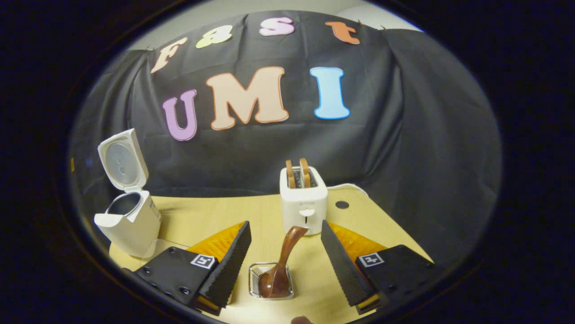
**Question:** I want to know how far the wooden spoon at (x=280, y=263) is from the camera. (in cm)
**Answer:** 17.7 centimeters.

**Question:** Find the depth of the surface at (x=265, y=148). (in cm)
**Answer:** 66.3 centimeters.

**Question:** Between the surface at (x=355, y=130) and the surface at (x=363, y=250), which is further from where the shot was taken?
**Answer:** The surface at (x=355, y=130).

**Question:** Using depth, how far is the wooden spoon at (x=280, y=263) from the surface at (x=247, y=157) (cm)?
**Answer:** 56.7 centimeters.

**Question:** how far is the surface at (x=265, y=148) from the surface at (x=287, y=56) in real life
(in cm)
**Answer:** 55.9 centimeters.

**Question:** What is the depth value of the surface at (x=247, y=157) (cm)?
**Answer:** 67.3 centimeters.

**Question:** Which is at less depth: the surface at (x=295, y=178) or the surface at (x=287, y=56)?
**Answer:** The surface at (x=295, y=178).

